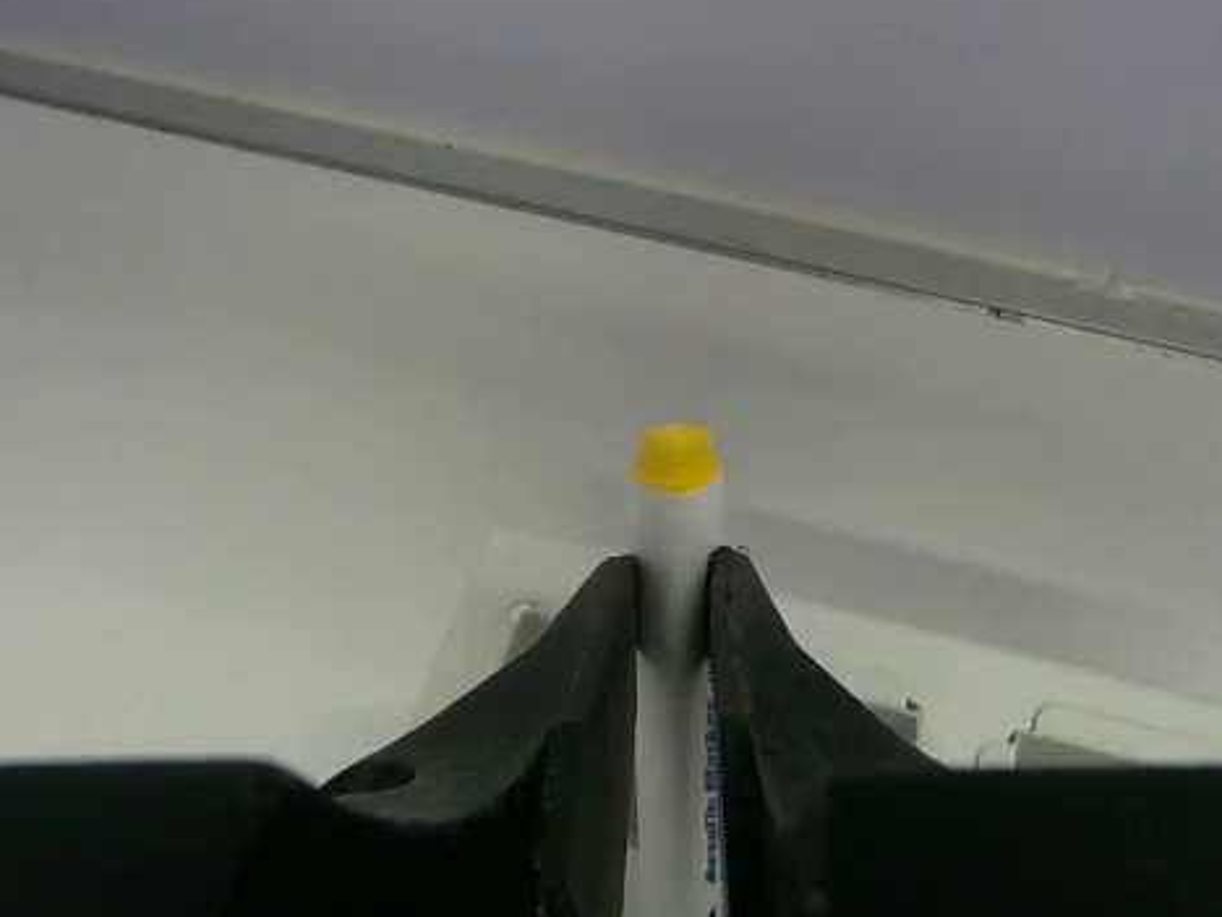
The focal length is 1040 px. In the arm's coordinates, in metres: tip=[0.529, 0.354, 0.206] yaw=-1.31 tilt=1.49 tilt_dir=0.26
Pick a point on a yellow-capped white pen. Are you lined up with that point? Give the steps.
Yellow-capped white pen: pixel (672, 502)
Where the gripper would land, going straight down: (676, 582)
Gap right in the image ~ 0.000 m
Gap up in the image ~ 0.002 m
Image right, in the arm's axes = (cos(yaw), sin(yaw)) = (cos(-1.31), sin(-1.31)) = (0.258, -0.966)
Image up, in the arm's axes = (-sin(yaw), cos(yaw)) = (0.966, 0.258)
Move = gap right * image right + gap up * image up = 0.000 * (0.258, -0.966) + 0.002 * (0.966, 0.258) = (0.002, 0.001) m
New position = tip + move = (0.529, 0.354) + (0.002, 0.001) = (0.531, 0.355) m
Distance to move = sqrt(0.002**2 + 0.001**2) = 0.002 m
Lined up (within 0.02 m)? 0.002 < 0.02, so yes
